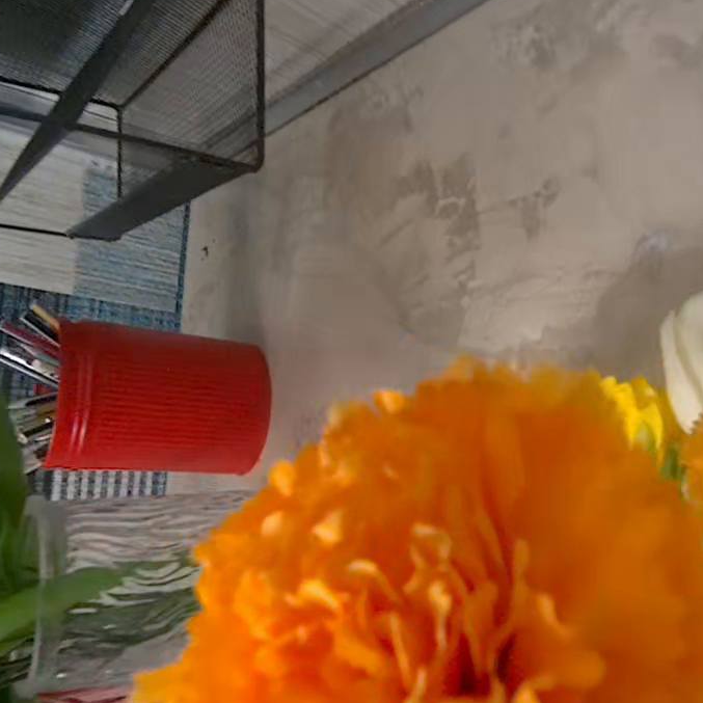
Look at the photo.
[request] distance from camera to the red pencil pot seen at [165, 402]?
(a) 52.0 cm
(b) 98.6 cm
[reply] a
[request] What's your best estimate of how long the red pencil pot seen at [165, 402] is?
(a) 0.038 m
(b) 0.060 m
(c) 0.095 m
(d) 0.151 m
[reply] d
